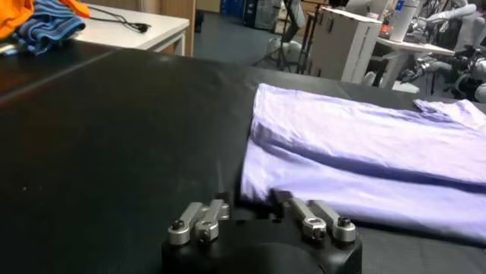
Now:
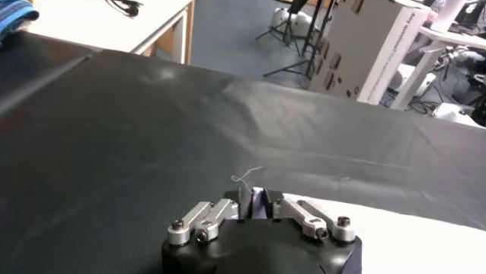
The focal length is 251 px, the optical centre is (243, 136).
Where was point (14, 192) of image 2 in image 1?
[84, 95]
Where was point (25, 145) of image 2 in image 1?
[85, 82]
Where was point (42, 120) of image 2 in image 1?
[92, 74]
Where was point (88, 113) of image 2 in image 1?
[117, 71]
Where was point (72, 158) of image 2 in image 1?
[110, 86]
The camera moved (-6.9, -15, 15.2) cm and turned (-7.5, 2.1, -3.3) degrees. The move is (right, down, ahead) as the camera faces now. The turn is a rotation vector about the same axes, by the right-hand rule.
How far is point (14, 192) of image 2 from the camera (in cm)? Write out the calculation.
Match in image 1: (84, 95)
Lens distortion: small
Without the rotation = (84, 95) rotated by (7.5, -2.1, 3.3) degrees = (69, 49)
Shift in y = 49 - 192 = -143 px
Pixels from centre = 49 - 136 = -87 px
Depth = (focal length · move down - pixels from centre · move ahead) / shift = (251 · (-15) - (-87) · 15.2) / (-143) = (-3765 - (-1322.4)) / (-143) = -2442.6 / (-143) = 17.1 cm
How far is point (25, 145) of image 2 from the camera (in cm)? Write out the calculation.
Match in image 1: (85, 82)
Lens distortion: small
Without the rotation = (85, 82) rotated by (7.5, -2.1, 3.3) degrees = (70, 35)
Shift in y = 35 - 145 = -110 px
Pixels from centre = 35 - 136 = -101 px
Depth = (focal length · move down - pixels from centre · move ahead) / shift = (251 · (-15) - (-101) · 15.2) / (-110) = (-3765 - (-1535.2)) / (-110) = -2229.8 / (-110) = 20.3 cm
